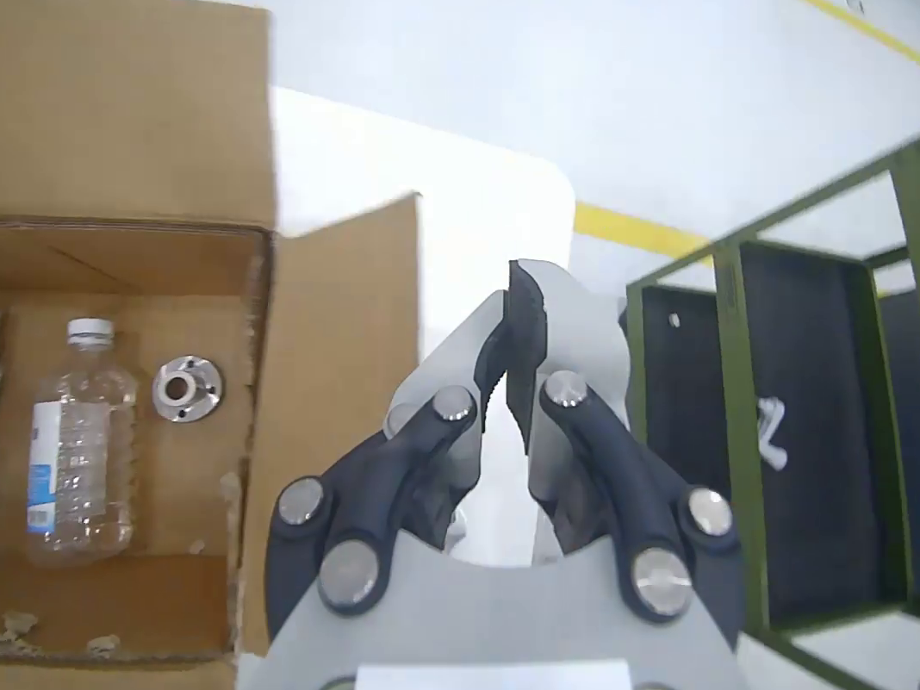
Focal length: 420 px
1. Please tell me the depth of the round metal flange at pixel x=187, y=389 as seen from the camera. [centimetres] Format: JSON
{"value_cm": 33.9}
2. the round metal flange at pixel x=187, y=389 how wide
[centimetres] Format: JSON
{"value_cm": 5.5}
